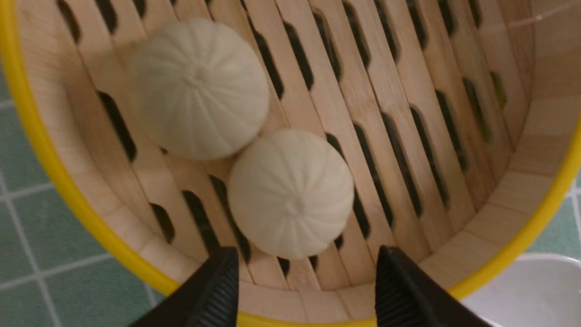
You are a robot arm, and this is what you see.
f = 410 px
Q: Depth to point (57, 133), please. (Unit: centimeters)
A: approx. 14 centimeters
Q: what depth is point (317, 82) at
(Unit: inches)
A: approx. 7 inches
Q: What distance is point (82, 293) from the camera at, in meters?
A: approx. 0.20 meters
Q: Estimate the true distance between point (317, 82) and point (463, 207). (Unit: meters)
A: approx. 0.09 meters
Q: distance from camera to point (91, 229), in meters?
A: approx. 0.14 meters
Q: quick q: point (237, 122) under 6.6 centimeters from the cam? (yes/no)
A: no
